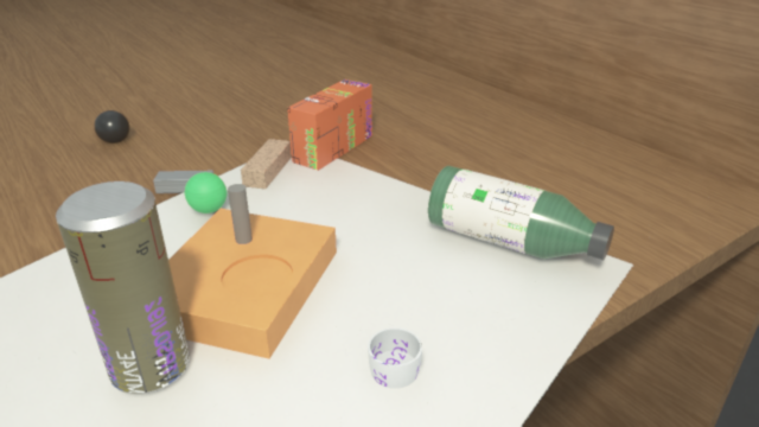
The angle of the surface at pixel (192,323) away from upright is 0°.
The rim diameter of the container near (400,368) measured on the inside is 3.3 cm.
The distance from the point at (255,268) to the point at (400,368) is 15.1 cm.
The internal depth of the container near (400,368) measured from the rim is 1.9 cm.
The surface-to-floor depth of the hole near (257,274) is 0.4 cm.
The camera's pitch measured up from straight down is 59°.
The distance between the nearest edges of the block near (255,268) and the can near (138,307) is 0.5 cm.
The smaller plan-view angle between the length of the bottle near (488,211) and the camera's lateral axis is 32°.
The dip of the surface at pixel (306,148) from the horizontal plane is 90°.
